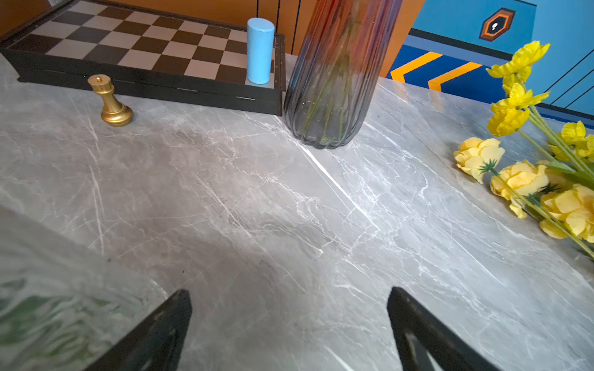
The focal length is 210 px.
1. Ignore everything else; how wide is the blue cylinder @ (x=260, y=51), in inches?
1.1 inches
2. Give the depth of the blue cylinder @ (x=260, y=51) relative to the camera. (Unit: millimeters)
235 millimeters
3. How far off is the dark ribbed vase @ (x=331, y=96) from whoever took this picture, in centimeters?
21.8 centimeters
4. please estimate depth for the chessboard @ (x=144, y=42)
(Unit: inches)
10.7 inches
